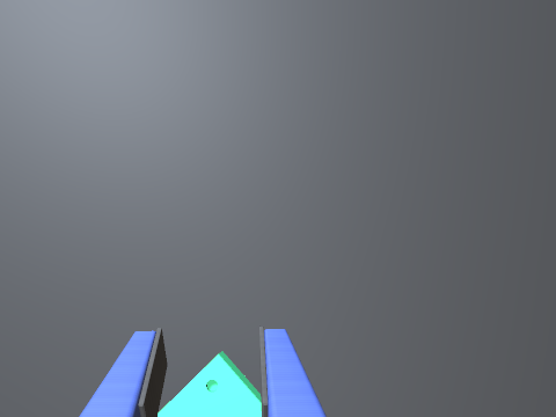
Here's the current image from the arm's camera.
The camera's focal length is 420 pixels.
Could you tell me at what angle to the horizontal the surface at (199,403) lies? About 0 degrees.
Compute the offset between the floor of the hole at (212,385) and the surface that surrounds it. About 0.003 m.
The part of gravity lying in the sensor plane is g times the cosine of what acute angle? About 77 degrees.
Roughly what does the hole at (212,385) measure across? About 0.008 m.
